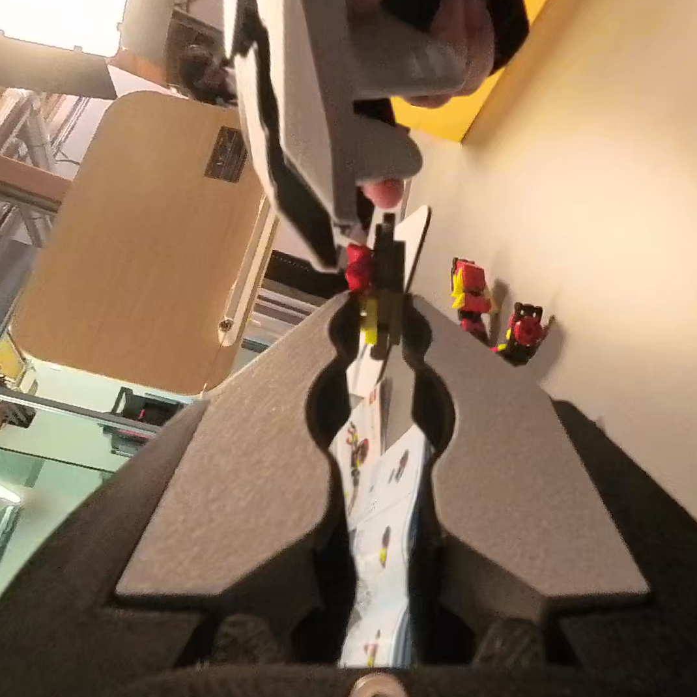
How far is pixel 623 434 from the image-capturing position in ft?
0.685

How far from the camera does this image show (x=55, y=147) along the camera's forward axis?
15.979 feet

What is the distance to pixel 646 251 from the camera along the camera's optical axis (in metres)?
0.229

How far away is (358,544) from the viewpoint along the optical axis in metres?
0.420

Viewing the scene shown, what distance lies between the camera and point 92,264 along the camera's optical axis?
1.928 feet

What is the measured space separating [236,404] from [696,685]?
0.076 metres

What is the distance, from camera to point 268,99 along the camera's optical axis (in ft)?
0.569

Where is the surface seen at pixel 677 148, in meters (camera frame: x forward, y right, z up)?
(0.230, 0.151, 0.091)

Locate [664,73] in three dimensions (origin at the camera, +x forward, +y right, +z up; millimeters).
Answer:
(256, 162, 140)

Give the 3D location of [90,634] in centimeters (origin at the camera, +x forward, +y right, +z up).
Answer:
(6.2, -2.9, -3.2)

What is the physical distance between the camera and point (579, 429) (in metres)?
0.087

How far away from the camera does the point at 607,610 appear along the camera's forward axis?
0.061 meters

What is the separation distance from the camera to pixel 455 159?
0.549 metres
